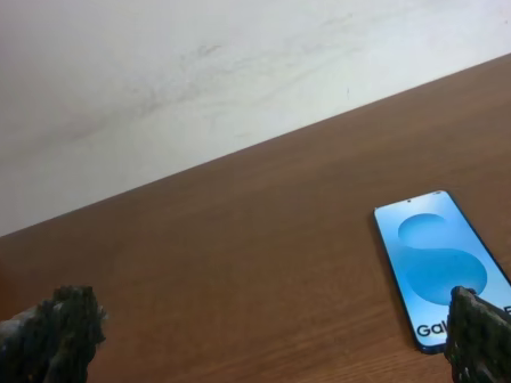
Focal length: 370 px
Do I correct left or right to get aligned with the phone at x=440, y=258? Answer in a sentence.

For alignment with the phone at x=440, y=258, the direction of travel is right.

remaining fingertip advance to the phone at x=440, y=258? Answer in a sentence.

In the pointing direction, the distance still to close between the jaws and the phone at x=440, y=258 is 16.9 cm.

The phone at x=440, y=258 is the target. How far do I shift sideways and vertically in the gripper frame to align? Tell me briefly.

You'd move 13.0 cm to the right and 11.6 cm down.

